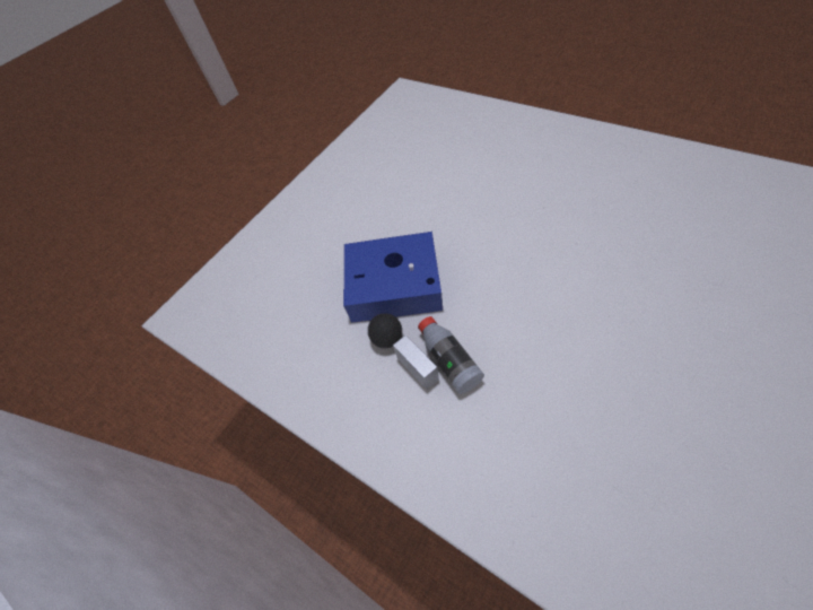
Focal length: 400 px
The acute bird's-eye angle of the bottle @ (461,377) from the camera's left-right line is 59 degrees.
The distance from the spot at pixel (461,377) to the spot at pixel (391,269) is 22.1 centimetres.
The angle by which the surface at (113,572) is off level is 90 degrees.
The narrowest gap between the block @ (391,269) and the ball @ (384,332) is 1.2 centimetres.
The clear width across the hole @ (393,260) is 3.3 centimetres.
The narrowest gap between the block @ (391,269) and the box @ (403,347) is 6.4 centimetres.
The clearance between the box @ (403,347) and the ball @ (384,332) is 1.1 centimetres.
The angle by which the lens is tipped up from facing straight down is 33 degrees.
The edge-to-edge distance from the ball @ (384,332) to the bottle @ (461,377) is 2.4 centimetres.
